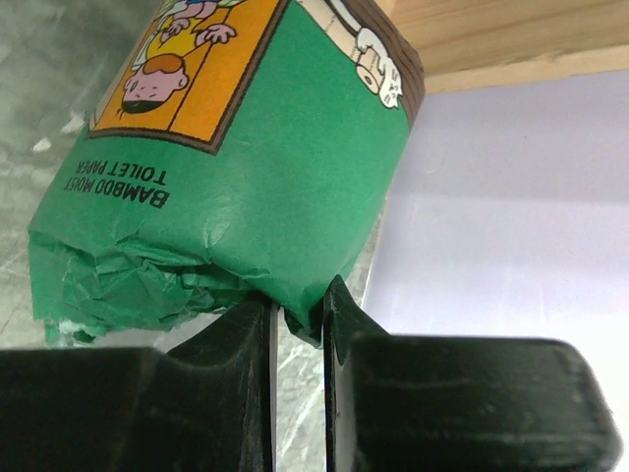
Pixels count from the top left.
- I want to know how far the green-wrapped paper towel roll located at x=257, y=177 is from the camera. Roughly is fine.
- The green-wrapped paper towel roll located at x=257, y=177 lies at roughly 113 millimeters from the camera.
- In this image, which is closer: the point at x=523, y=324 or the point at x=26, y=276?
- In the depth comparison of the point at x=523, y=324 and the point at x=26, y=276, the closer one is the point at x=26, y=276.
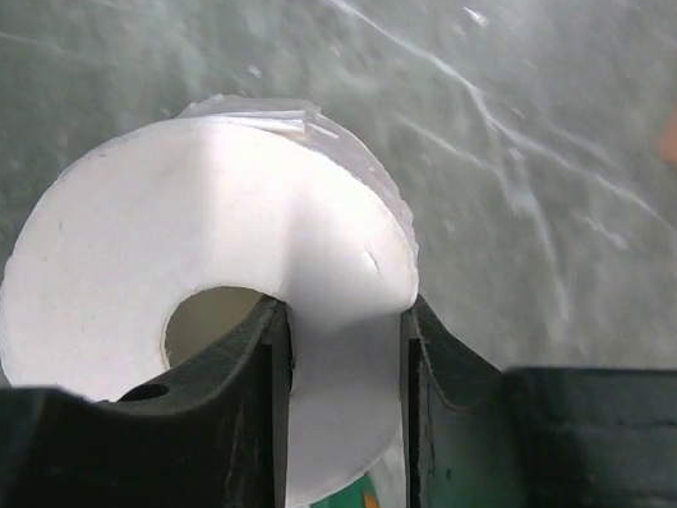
- I want to know how far the plain white paper towel roll located at x=147, y=229 is from the camera. Roughly is fine.
- The plain white paper towel roll located at x=147, y=229 lies at roughly 121 millimeters from the camera.
- In this image, which is closer: the point at x=50, y=269 or the point at x=31, y=202?
- In the depth comparison of the point at x=50, y=269 and the point at x=31, y=202, the closer one is the point at x=50, y=269.
